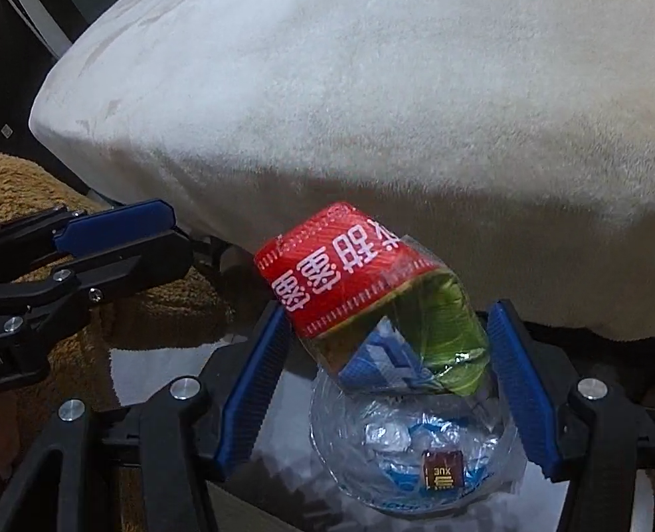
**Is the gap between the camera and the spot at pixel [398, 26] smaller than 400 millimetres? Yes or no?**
Yes.

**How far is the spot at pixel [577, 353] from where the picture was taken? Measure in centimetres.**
Around 46.4 centimetres.

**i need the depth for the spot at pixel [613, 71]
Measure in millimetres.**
I'd estimate 129 millimetres.

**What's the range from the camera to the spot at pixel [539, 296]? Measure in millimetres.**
Depth: 220 millimetres.

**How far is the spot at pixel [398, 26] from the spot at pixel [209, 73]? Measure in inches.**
5.9 inches or so.

